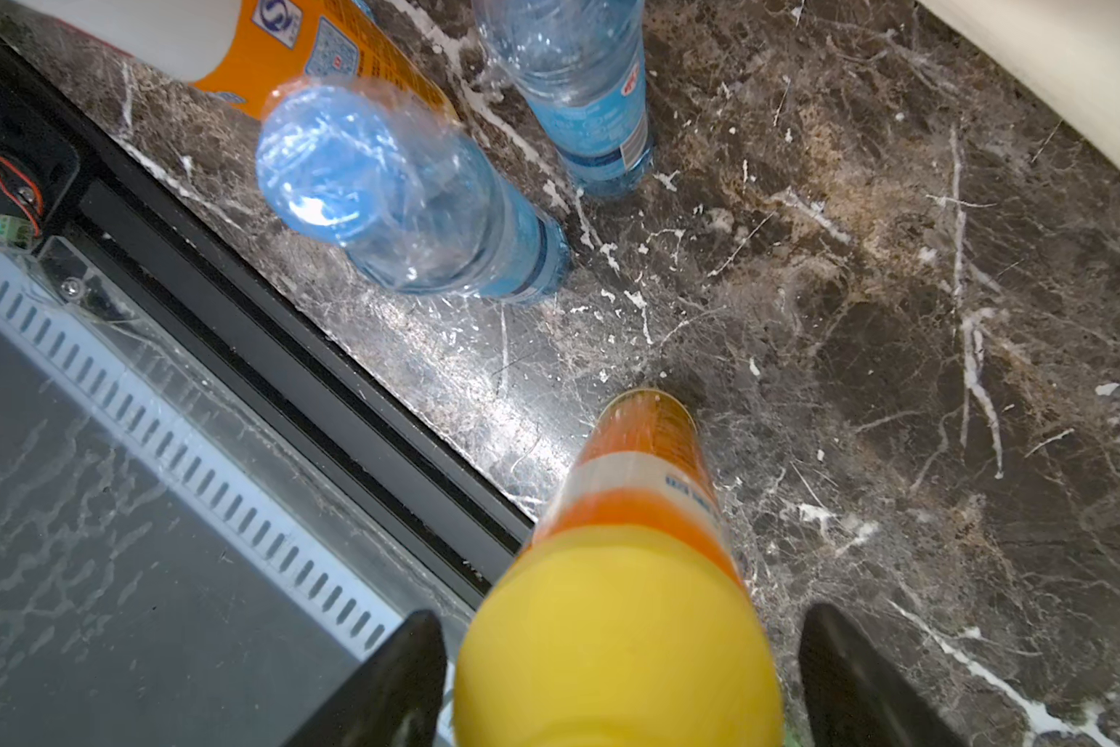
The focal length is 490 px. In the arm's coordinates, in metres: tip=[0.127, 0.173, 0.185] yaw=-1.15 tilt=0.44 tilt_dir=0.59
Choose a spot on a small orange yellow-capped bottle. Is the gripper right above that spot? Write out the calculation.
Small orange yellow-capped bottle: pixel (617, 684)
Where the gripper would land: (648, 443)
Offset right in the image ≈ 0.001 m
Offset up in the image ≈ 0.010 m (measured in the arm's xy plane; from this camera angle, the point appears below the landing spot)
Image right, in the arm's axes = (cos(yaw), sin(yaw)) = (cos(-1.15), sin(-1.15)) = (0.408, -0.913)
Image up, in the arm's axes = (-sin(yaw), cos(yaw)) = (0.913, 0.408)
Move = offset right × image right + offset up × image up = 0.001 × (0.408, -0.913) + 0.010 × (0.913, 0.408) = (0.010, 0.003) m
New position = tip + move = (0.127, 0.173) + (0.010, 0.003) = (0.137, 0.176) m
Length of the move = √(0.010² + 0.003²) = 0.010 m
Lined up (within 0.02 m)? 0.010 < 0.02, so yes
